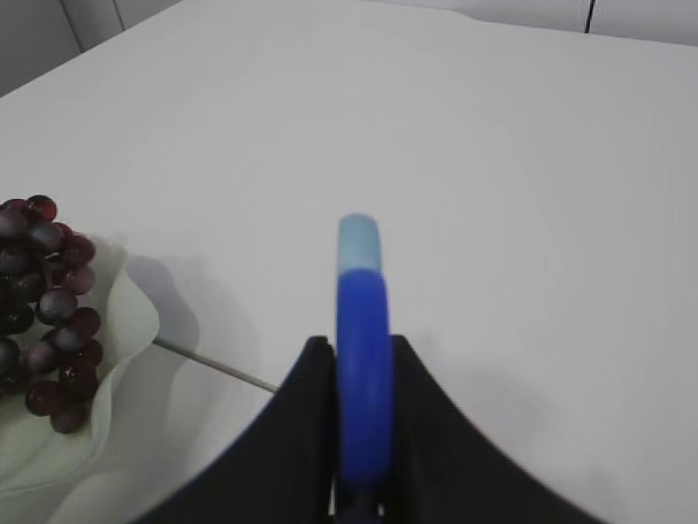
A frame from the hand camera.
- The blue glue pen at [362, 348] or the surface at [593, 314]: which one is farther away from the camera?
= surface at [593, 314]
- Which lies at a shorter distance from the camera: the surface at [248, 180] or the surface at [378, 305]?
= surface at [378, 305]
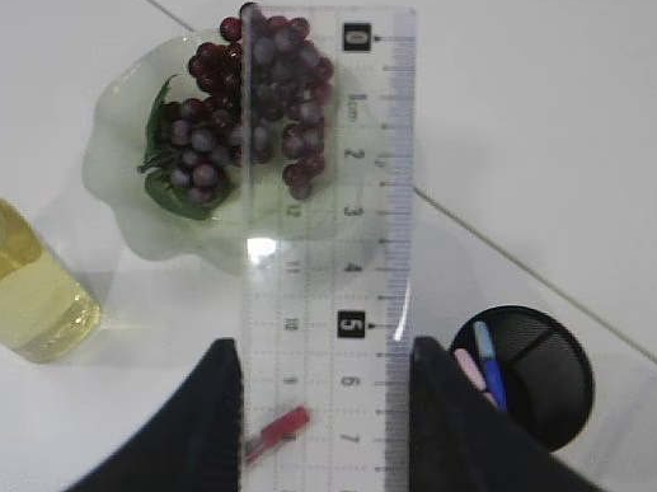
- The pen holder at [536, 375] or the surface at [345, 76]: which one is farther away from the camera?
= pen holder at [536, 375]
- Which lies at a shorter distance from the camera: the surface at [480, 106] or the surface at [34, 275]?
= surface at [34, 275]
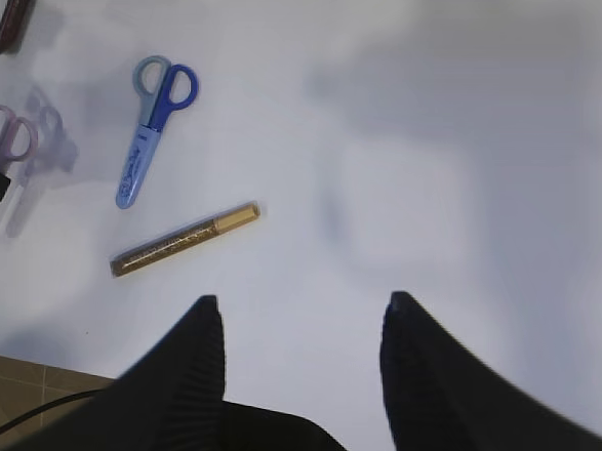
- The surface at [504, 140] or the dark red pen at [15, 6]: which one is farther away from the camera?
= dark red pen at [15, 6]
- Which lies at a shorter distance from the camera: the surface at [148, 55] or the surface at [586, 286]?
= surface at [586, 286]
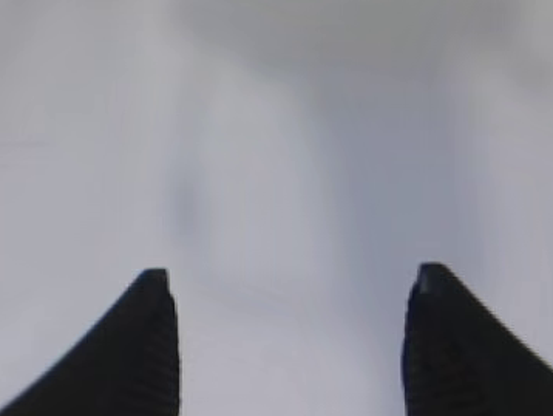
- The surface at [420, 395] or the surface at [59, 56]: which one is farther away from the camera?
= surface at [59, 56]
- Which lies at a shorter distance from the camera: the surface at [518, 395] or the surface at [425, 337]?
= surface at [518, 395]
